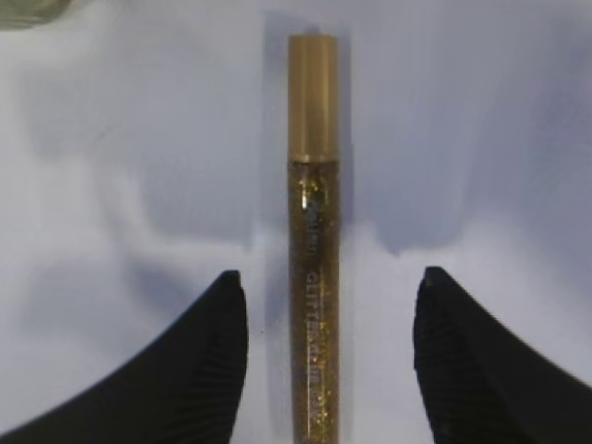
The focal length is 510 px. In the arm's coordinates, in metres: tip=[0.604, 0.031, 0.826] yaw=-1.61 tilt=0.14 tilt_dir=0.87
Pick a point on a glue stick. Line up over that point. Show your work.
Glue stick: pixel (312, 238)
Going straight down, the gripper lands at: (333, 250)
Gap right in the picture ≈ -0.005 m
Gap up in the picture ≈ 0.004 m
Picture right, in the arm's axes = (cos(yaw), sin(yaw)) = (cos(-1.61), sin(-1.61)) = (-0.039, -0.999)
Picture up, in the arm's axes = (-sin(yaw), cos(yaw)) = (0.999, -0.039)
Move = gap right * picture right + gap up * picture up = -0.005 * (-0.039, -0.999) + 0.004 * (0.999, -0.039) = (0.004, 0.005) m
Target = tip + move = (0.604, 0.031) + (0.004, 0.005) = (0.608, 0.036) m
Distance to move = sqrt(0.004^2 + 0.005^2) = 0.006 m
Lined up before moving (within 0.02 m)? 0.006 < 0.02, so yes
